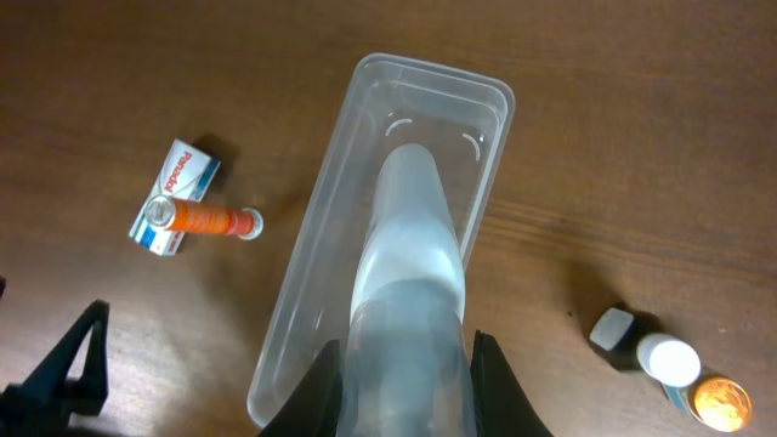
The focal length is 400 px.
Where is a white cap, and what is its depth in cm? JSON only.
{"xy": [668, 357], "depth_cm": 25.5}
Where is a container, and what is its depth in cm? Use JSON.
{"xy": [438, 107], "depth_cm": 36.3}
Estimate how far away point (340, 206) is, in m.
0.42
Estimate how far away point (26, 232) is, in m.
0.49
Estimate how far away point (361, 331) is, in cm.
8.9
